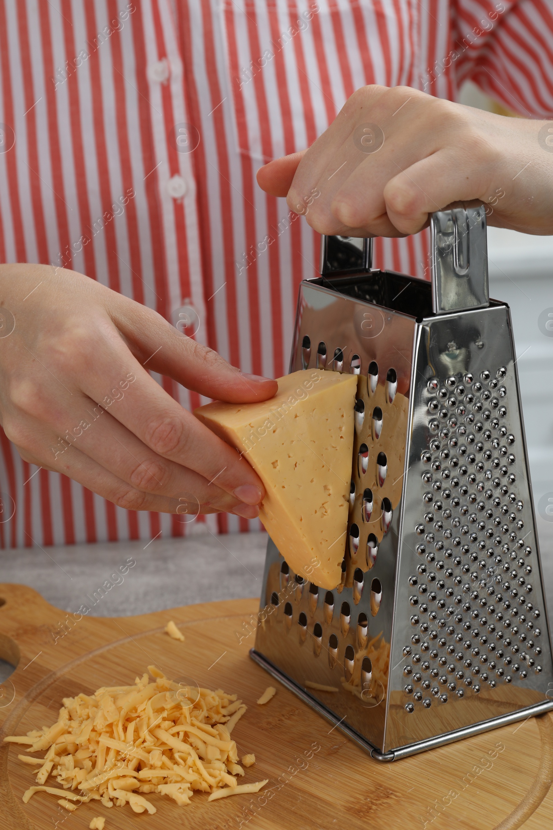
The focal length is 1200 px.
How much distance separates the camera from the surface at <294, 498>? [millimeters] Tell me briefly.
Depth: 516 mm.
In three-dimensional space, how far apart are the grater handle @ <459, 260> and the block of cheese @ <299, 464>? [millimeters] Tell me briefly.
Looks like 109 mm.
Depth of the surface at <408, 439> from the viewer? [millimeters] Tell me briefly.
Somewhere near 503 mm.
